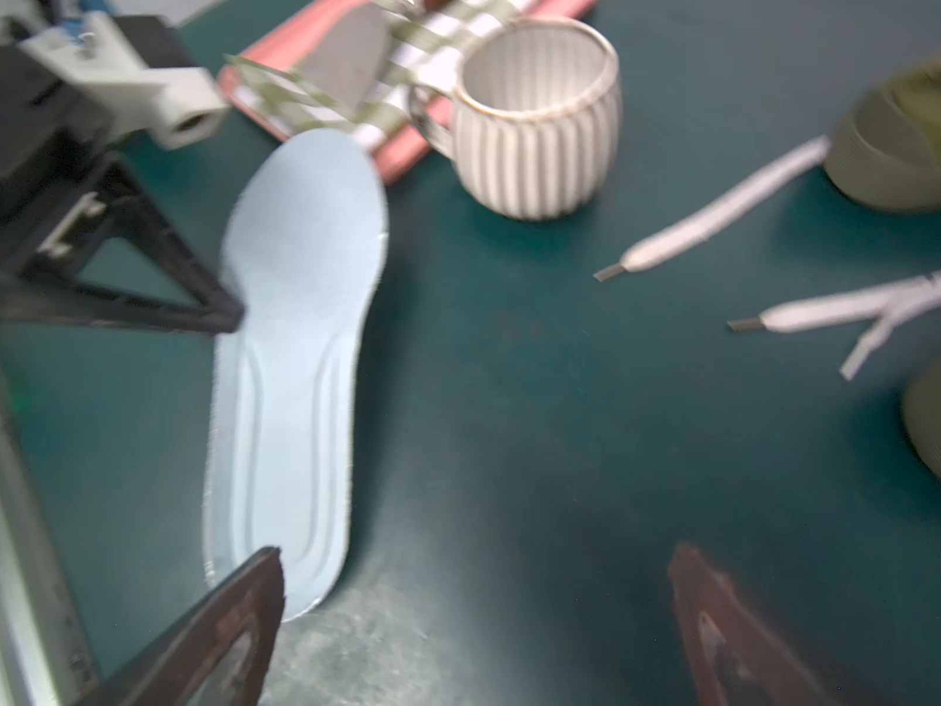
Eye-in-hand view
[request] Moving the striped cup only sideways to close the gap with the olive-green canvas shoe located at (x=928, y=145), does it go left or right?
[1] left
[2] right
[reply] 2
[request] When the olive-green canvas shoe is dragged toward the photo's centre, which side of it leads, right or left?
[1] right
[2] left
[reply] 2
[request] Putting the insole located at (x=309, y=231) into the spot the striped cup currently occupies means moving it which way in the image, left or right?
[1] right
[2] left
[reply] 1
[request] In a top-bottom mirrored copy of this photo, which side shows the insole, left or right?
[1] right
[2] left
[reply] 2
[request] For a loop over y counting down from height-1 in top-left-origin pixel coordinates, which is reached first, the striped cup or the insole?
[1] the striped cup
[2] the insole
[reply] 2
